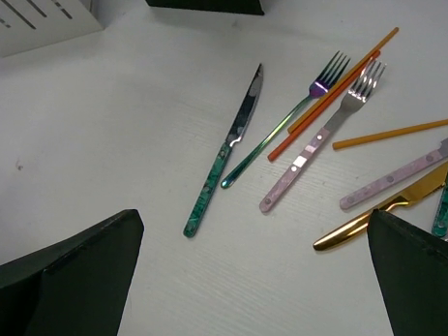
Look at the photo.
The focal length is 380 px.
Q: For alignment with the teal-handled knife at column 234, row 137, is a left correction of the hand required?
A: Yes.
Q: What's the camera's distance to the teal-handled knife at column 234, row 137? Give it in m.
A: 0.451
Q: Relative to the TCP, is the gold knife at column 433, row 181 off to the right?
A: Yes.
Q: The teal-handled fork at column 334, row 70: still ahead of the fingertips after they advance 0.7 meters in the direction they face?
A: No.
Q: What advance is still needed to bring the fingertips level with the gold knife at column 433, row 181? Give it in m.
A: 0.156
Q: sideways move needed to align with the teal-handled fork at column 334, row 70? Give it in m. Positive means left.
A: -0.096
